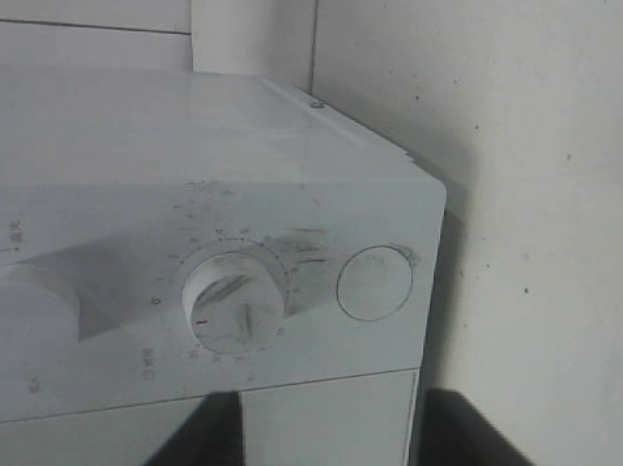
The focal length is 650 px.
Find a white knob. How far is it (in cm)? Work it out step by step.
Location: (18, 326)
Edge pixels: (19, 265), (19, 377)
Span in pixels = 377 - 265 = 112 px
Physical span ~ 3.9 cm
Depth = focal length * physical span / span in pixels = 650 * 3.9 / 112 = 22.6 cm
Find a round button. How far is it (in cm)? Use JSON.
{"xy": [375, 281], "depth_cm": 28.0}
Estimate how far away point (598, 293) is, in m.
0.219
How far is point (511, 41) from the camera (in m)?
0.257
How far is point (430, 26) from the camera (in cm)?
31.7
